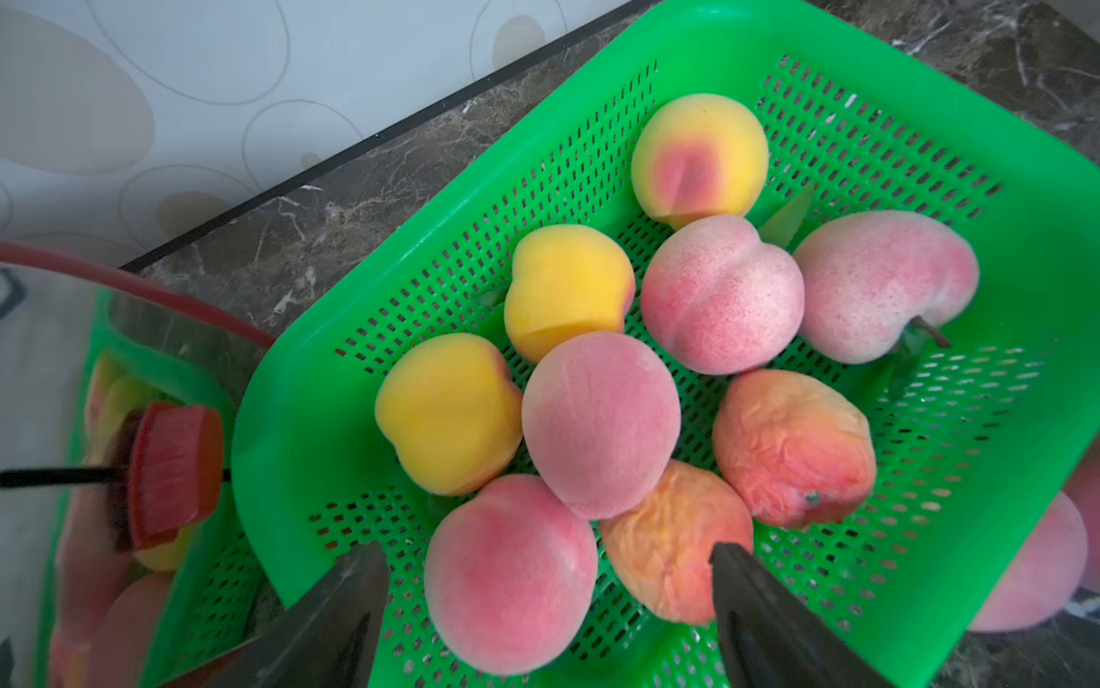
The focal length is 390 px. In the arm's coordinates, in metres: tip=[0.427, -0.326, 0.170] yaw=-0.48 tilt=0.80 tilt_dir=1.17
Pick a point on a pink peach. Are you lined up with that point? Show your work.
Pink peach: pixel (511, 573)
Going straight down, the gripper lands at: (560, 524)
Offset right in the picture ≈ -0.020 m
Offset up in the picture ≈ -0.016 m
Picture right, in the arm's axes = (cos(yaw), sin(yaw)) = (cos(-0.48), sin(-0.48)) = (0.887, -0.462)
Picture up, in the arm's axes = (-sin(yaw), cos(yaw)) = (0.462, 0.887)
Move = offset right × picture right + offset up × picture up = -0.020 × (0.887, -0.462) + (-0.016) × (0.462, 0.887) = (-0.025, -0.005) m
New position = tip + move = (0.427, -0.326) + (-0.025, -0.005) = (0.402, -0.331) m
Distance to move = √((-0.025)² + (-0.005)²) = 0.025 m
Lined up (within 0.02 m)? 0.025 ≥ 0.02, so no
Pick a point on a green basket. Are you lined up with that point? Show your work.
Green basket: pixel (286, 453)
Going straight down, the gripper lands at: (560, 524)
Offset right in the picture ≈ -0.127 m
Offset up in the picture ≈ 0.028 m
Picture right, in the arm's axes = (cos(yaw), sin(yaw)) = (cos(-0.48), sin(-0.48)) = (0.887, -0.462)
Picture up, in the arm's axes = (-sin(yaw), cos(yaw)) = (0.462, 0.887)
Move = offset right × picture right + offset up × picture up = -0.127 × (0.887, -0.462) + 0.028 × (0.462, 0.887) = (-0.100, 0.084) m
New position = tip + move = (0.427, -0.326) + (-0.100, 0.084) = (0.327, -0.242) m
Distance to move = √((-0.100)² + 0.084²) = 0.131 m
Lined up (within 0.02 m)? 0.131 ≥ 0.02, so no
